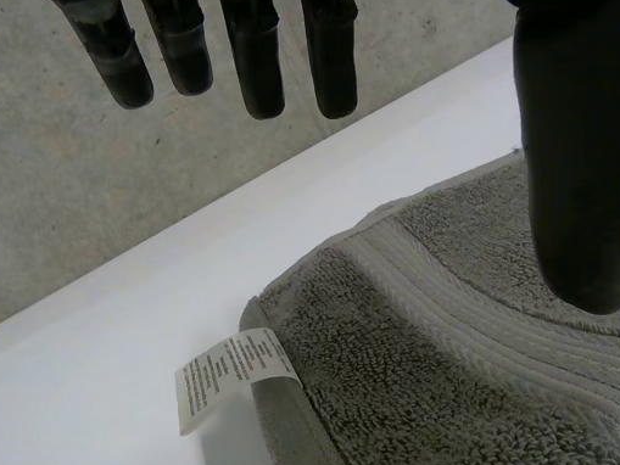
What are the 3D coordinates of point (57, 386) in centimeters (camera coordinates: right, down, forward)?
(-17.4, 10.7, 33.9)

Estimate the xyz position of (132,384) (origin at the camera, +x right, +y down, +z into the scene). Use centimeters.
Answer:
(-10.6, 9.1, 29.1)

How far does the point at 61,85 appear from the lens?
552 millimetres

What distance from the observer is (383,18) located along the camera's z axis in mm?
669

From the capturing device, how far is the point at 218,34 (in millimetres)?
597

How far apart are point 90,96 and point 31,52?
71mm

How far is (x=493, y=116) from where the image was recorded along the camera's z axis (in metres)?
0.43

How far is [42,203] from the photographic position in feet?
1.88

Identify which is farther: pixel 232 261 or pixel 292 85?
pixel 292 85

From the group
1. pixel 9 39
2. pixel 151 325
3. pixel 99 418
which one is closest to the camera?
pixel 99 418

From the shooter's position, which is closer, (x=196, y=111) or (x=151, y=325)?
(x=151, y=325)

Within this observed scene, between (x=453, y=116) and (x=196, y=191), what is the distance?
335mm

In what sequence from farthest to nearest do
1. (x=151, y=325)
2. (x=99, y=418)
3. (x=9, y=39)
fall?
(x=9, y=39) > (x=151, y=325) > (x=99, y=418)

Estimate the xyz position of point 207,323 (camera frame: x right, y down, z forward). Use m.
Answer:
(-0.066, 0.059, 0.314)

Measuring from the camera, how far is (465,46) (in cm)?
72.5

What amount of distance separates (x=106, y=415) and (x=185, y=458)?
8.9 cm

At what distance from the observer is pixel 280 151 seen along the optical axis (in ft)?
2.16

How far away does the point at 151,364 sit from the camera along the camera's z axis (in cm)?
30.3

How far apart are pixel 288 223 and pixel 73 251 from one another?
1.057 feet

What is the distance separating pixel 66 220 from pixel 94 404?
1.166 feet

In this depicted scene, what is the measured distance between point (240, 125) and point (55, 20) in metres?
0.23

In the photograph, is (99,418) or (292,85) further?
(292,85)

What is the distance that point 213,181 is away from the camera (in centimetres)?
63.6
